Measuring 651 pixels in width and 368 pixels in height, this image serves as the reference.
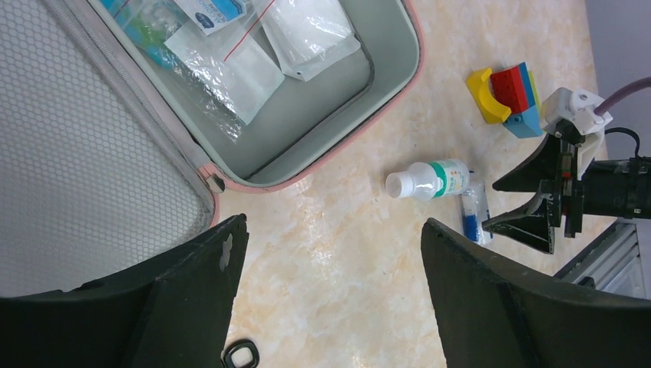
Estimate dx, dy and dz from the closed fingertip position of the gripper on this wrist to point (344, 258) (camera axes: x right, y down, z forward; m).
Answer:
(0.015, 0.063, 0.218)

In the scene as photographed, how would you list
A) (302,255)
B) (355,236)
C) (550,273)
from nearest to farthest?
(302,255)
(355,236)
(550,273)

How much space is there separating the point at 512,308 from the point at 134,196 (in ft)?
0.711

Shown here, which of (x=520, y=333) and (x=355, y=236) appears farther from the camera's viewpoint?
(x=355, y=236)

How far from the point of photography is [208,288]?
10.5 cm

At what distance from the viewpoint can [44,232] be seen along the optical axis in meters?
0.201

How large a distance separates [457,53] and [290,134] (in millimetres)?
275

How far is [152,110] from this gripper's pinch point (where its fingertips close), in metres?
0.138

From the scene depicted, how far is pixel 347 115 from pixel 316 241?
0.134m

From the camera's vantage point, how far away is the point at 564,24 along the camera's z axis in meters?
0.577

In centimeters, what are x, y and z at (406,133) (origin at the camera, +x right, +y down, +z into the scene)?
(9.3, -6.2, 40.7)

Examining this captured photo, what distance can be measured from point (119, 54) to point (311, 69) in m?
0.170

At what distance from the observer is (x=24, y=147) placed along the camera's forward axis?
0.188 metres

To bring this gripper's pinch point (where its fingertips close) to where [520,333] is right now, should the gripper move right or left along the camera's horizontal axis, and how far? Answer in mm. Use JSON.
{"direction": "right", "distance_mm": 40}

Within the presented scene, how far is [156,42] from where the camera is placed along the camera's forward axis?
24.7 centimetres

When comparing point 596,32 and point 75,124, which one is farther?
point 596,32

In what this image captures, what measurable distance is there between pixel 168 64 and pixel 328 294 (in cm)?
26.5

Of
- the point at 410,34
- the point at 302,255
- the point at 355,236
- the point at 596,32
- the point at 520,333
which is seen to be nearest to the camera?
the point at 520,333

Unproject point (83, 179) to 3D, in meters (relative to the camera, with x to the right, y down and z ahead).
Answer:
(-0.151, -0.003, 0.200)

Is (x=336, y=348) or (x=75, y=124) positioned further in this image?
(x=336, y=348)

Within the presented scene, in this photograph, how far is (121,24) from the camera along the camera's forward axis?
24.0 cm

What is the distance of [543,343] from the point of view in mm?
62

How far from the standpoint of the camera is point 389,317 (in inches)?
15.75

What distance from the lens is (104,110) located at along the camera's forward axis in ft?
0.634

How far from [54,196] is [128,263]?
6.0 centimetres

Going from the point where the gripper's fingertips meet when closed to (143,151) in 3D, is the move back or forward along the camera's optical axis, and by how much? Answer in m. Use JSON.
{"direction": "forward", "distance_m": 0.056}

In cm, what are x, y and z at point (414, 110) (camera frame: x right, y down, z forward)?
(10.3, -9.1, 41.2)
